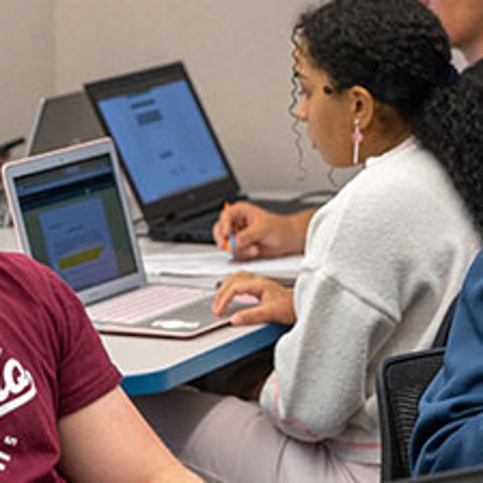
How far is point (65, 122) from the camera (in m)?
4.33
